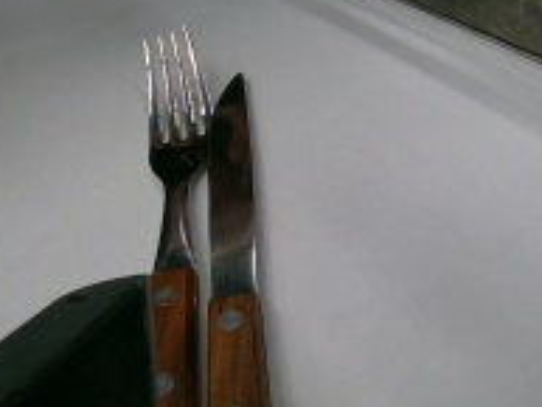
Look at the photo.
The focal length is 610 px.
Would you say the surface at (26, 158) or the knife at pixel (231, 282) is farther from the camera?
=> surface at (26, 158)
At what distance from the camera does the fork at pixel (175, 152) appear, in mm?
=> 217
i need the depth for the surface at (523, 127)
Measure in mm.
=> 189
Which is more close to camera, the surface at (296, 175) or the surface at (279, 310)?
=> surface at (279, 310)
